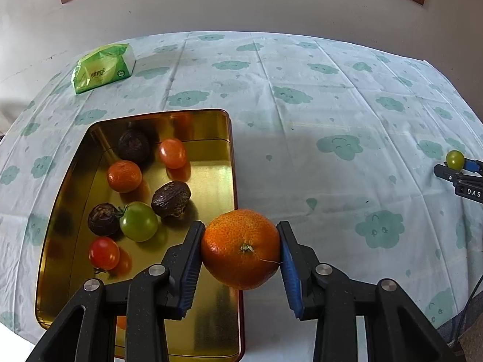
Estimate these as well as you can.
Prompt: I need to know which of the green tomato at (137, 221) and the bright orange mandarin at (241, 247) is farther from the camera. Tell me briefly.
Response: The green tomato, by depth.

Prompt: What's the minimum gripper opening that fits around the bright orange mandarin at (241, 247)? Tell me briefly.
Response: Roughly 37 mm.

Prompt: Estimate the distance between the camera and the green tissue pack at (111, 63). Use a full sentence.
Response: The camera is 350 mm from the green tissue pack at (111, 63).

Prompt: What distance is the gold tray at (206, 339) from the camera at? Tell me briefly.
Response: The camera is 143 mm from the gold tray at (206, 339).

